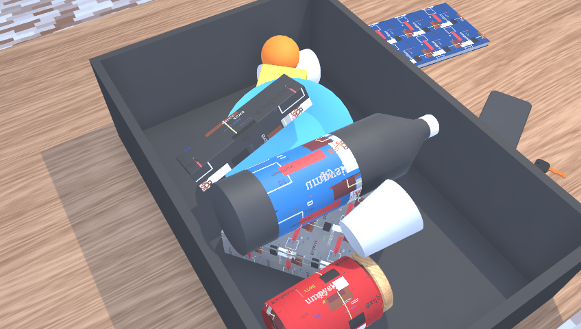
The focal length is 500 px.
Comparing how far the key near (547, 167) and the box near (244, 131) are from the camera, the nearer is the box.
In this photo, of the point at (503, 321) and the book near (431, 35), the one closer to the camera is the point at (503, 321).
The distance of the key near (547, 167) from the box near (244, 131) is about 52.1 cm.
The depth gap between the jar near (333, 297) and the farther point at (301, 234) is 12.5 cm.
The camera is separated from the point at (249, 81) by 92.8 cm.
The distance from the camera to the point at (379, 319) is 65.9 cm.
